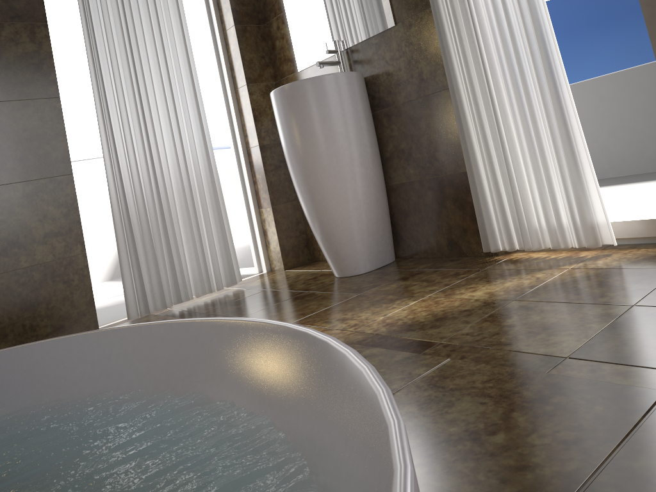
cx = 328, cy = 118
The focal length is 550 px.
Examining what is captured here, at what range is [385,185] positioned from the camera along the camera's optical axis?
269 cm

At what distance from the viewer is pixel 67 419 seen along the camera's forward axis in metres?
1.14

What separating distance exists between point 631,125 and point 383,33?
2.67m

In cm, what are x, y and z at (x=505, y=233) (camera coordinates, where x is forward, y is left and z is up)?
(213, -68, -44)

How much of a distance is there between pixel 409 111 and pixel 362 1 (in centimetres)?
59

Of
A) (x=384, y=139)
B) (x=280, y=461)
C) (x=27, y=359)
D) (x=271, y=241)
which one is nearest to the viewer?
(x=280, y=461)

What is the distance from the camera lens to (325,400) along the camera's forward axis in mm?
790

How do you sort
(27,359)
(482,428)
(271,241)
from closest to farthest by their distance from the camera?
1. (482,428)
2. (27,359)
3. (271,241)

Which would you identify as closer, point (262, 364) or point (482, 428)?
point (482, 428)

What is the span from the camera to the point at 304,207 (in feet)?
8.32

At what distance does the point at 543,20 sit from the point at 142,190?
1.90 meters

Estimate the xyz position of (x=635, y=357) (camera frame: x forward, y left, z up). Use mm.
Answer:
(1059, -587, -456)

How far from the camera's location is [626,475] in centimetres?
53

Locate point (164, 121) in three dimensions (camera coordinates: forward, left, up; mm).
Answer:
(2784, 820, -14)

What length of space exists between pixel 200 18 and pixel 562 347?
2.82 metres

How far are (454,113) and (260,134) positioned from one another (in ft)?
4.18

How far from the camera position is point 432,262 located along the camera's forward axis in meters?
2.40

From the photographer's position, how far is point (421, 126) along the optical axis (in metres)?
2.48

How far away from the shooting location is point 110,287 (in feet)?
14.1

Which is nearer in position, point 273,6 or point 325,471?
point 325,471

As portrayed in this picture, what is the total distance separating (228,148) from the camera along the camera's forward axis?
3327 mm

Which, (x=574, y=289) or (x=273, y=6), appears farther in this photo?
(x=273, y=6)

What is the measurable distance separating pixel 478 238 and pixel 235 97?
165cm
